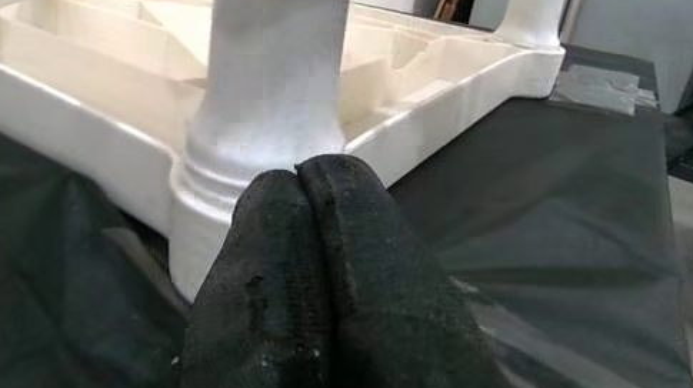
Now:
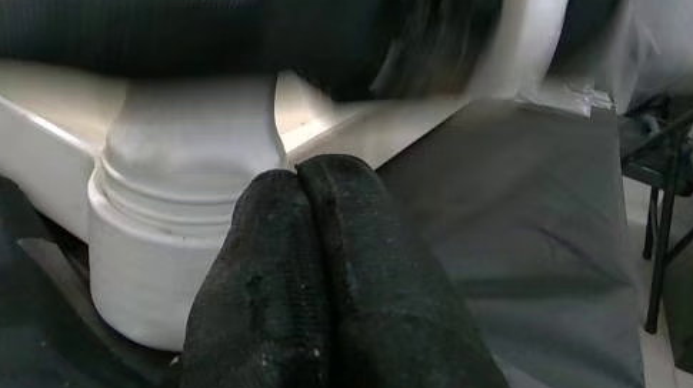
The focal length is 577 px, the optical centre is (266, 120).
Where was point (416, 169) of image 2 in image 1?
[461, 167]
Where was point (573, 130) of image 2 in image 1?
[616, 129]
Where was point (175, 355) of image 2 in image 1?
hidden
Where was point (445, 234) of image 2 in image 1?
[491, 227]
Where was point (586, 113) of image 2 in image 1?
[630, 112]
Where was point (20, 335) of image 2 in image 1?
[114, 309]
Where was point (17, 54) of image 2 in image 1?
moved
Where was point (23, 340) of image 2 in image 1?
[117, 313]
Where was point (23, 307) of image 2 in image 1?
[114, 285]
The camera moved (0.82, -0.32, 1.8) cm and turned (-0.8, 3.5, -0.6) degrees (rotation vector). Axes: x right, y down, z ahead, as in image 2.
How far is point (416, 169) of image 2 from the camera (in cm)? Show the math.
Match in image 1: (461, 167)
Lens distortion: small
Corrected for the turn = (461, 167) rotated by (0.8, -3.5, 0.6) degrees = (422, 160)
Disparity in y = 160 - 169 = -9 px, too small to triangulate
Depth by eye ≈ 28.6 cm
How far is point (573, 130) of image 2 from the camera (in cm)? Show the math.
Match in image 1: (616, 129)
Lens distortion: small
Corrected for the turn = (616, 129) rotated by (0.8, -3.5, 0.6) degrees = (569, 124)
Disparity in y = 124 - 130 = -6 px, too small to triangulate
Depth by eye ≈ 37.7 cm
